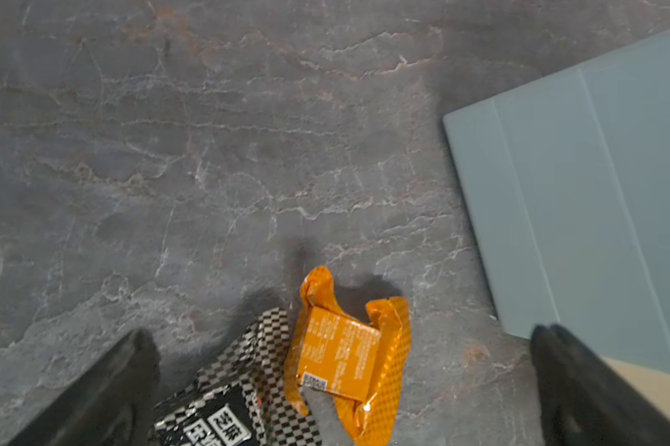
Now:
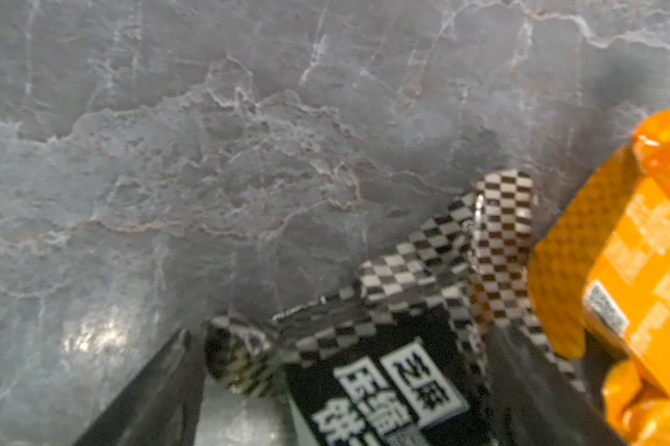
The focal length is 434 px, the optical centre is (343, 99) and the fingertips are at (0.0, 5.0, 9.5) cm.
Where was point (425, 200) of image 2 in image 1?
[231, 323]
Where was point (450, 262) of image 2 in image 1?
[245, 361]
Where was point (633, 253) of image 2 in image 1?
[318, 347]
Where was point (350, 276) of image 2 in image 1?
[192, 378]
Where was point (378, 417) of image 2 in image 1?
out of view
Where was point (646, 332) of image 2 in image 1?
[338, 380]
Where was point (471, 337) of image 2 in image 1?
[253, 398]
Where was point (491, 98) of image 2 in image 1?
[260, 259]
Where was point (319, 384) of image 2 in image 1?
[175, 437]
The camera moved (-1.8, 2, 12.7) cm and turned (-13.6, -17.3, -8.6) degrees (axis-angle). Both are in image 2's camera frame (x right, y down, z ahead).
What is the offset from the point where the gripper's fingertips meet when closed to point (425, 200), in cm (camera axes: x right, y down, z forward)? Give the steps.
In image 1: (231, 323)
Lens distortion: small
Without the rotation = (231, 323) rotated by (13.6, 17.3, 8.6) degrees = (347, 192)
Shift in x = 347 - 425 = -78 px
Pixels from centre = 347 - 343 = 4 px
Depth = (focal length · move right - pixels from centre · move ahead) / shift = (434 · (-1.8) - 4 · 12.7) / (-78) = (-781.2 - 50.8) / (-78) = -832 / (-78) = 10.7 cm
Right of the camera ≈ 2.0 cm
Down from the camera ≈ 2.3 cm
From the fingertips = (right, down, depth) - fingertips = (2.0, 2.3, 10.7) - (0.0, 5.0, 9.5) = (2.0, -2.7, 1.2) cm
Between the fingers? no
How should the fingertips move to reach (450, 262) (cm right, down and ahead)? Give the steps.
In image 1: (245, 361)
Lens distortion: small
Without the rotation = (245, 361) rotated by (13.6, 17.3, 8.6) degrees = (355, 225)
Shift in x = 355 - 450 = -95 px
Pixels from centre = 355 - 343 = 12 px
Depth = (focal length · move right - pixels from centre · move ahead) / shift = (434 · (-1.8) - 12 · 12.7) / (-95) = (-781.2 - 152.4) / (-95) = -933.6 / (-95) = 9.8 cm
Right of the camera ≈ 2.4 cm
Down from the camera ≈ 3.5 cm
From the fingertips = (right, down, depth) - fingertips = (2.4, 3.5, 9.8) - (0.0, 5.0, 9.5) = (2.4, -1.5, 0.3) cm
Between the fingers? maybe
